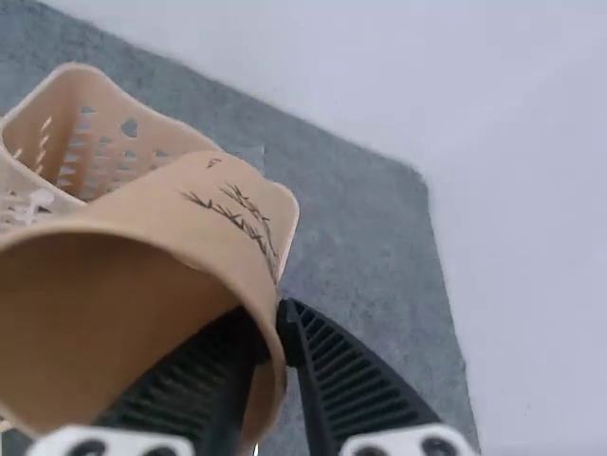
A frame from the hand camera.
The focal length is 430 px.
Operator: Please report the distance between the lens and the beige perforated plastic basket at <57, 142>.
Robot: 0.247 metres
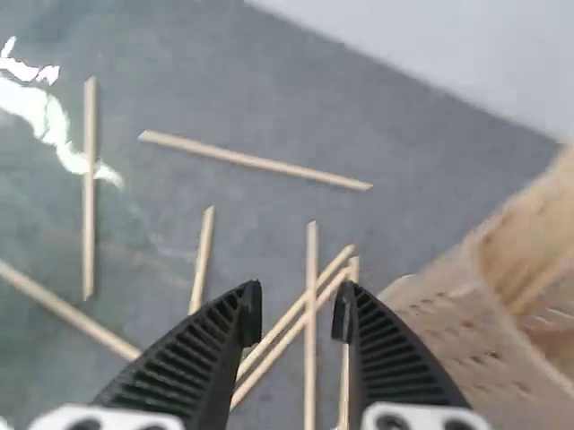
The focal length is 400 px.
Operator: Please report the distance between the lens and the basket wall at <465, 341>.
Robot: 0.181 metres
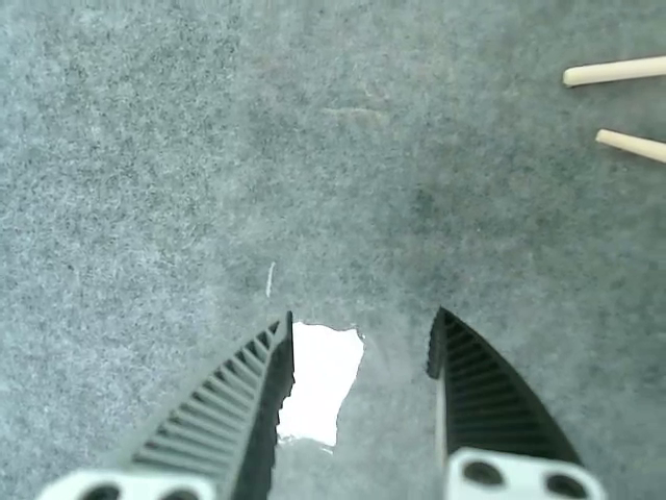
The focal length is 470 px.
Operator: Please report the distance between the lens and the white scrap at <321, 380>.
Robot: 0.186 metres
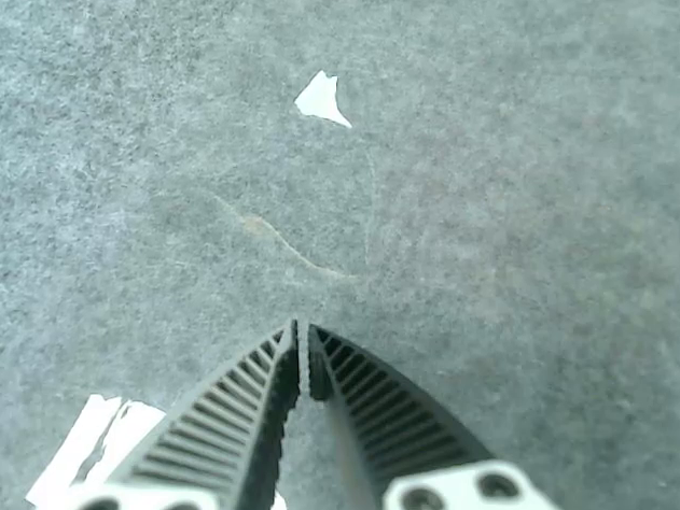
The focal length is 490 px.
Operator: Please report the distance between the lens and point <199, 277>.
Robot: 0.150 metres
